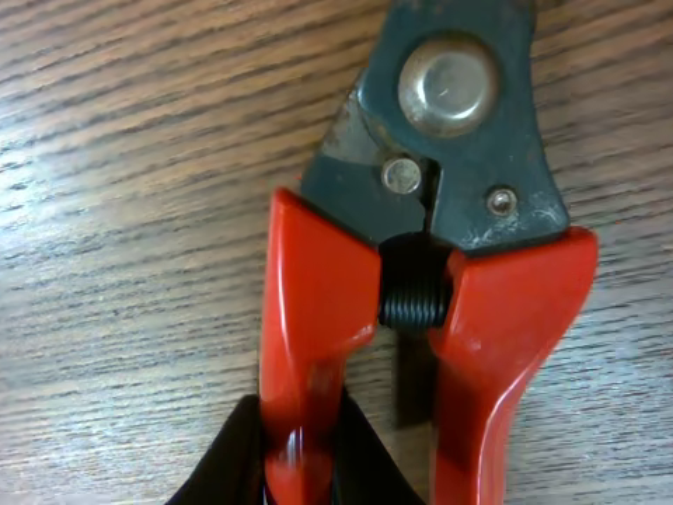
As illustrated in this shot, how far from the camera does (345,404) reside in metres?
0.09

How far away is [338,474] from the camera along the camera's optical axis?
0.07 meters

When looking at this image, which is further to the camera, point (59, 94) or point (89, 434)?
point (89, 434)

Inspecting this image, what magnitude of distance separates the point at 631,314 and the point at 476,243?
0.04 m

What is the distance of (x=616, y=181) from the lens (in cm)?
8.2

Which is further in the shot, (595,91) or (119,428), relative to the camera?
(119,428)

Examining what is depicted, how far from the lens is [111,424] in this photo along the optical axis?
98 millimetres

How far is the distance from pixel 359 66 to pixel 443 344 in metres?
0.05

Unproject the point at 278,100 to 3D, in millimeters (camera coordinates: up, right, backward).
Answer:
(26, -10, -78)

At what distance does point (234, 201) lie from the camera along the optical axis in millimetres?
83

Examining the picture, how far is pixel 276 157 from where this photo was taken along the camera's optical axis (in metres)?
0.08

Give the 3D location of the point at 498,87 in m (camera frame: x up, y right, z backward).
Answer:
(0.024, 0.024, -0.069)

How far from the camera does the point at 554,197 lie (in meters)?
0.07

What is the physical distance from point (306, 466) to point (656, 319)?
0.07 metres

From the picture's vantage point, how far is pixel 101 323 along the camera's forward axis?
0.09 metres

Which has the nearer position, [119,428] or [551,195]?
[551,195]

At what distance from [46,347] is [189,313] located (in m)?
0.03

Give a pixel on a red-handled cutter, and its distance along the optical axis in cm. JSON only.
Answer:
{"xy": [435, 240], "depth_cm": 7.8}
